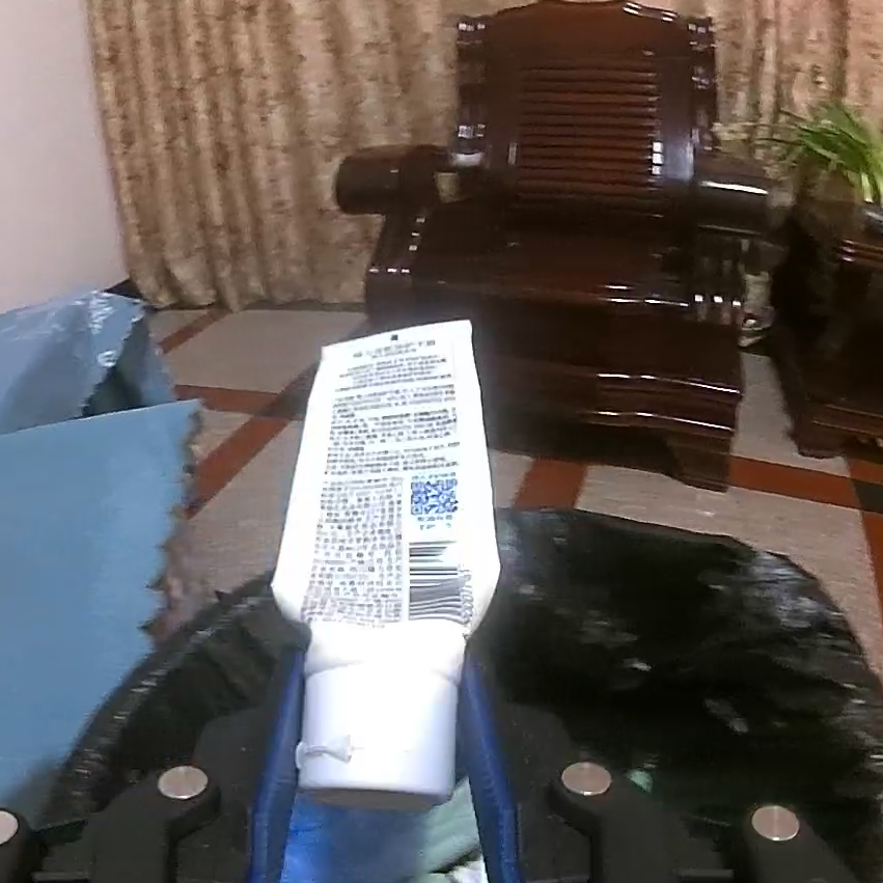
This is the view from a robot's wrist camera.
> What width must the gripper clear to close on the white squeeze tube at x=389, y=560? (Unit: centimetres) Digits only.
4.6
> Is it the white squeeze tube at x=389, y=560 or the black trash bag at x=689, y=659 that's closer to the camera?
white squeeze tube
